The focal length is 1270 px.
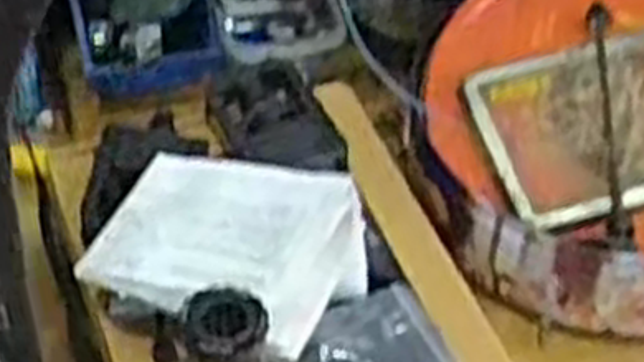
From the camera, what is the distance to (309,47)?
102.1 cm

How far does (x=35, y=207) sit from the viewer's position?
0.88 meters

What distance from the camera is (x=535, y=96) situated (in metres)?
0.88

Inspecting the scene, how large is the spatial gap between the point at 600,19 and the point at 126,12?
1.164ft

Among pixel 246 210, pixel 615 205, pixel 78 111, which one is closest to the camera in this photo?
pixel 246 210

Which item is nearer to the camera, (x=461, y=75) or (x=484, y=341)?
(x=484, y=341)

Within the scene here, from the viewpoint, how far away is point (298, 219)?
0.72 meters

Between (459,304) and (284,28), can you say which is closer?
(459,304)

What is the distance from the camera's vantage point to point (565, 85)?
880 mm

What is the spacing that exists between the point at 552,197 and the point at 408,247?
10.9 cm

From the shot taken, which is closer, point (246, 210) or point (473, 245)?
point (246, 210)

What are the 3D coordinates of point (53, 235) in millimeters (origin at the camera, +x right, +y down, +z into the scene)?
(-183, 37, 864)

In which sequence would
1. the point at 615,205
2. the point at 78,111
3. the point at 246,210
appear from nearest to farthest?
1. the point at 246,210
2. the point at 615,205
3. the point at 78,111

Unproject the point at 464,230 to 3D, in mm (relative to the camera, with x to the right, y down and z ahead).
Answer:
(93, 32, 833)

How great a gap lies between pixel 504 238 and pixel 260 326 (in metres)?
0.21

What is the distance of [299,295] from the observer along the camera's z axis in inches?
27.74

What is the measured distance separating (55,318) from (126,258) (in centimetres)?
10.9

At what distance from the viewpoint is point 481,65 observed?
0.88m

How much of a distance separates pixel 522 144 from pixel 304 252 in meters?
0.22

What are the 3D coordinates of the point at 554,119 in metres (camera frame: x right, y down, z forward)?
(0.157, -0.041, 0.871)

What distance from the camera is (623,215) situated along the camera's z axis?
2.727ft

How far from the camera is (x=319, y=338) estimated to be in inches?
29.85

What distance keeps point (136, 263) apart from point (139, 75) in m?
0.25
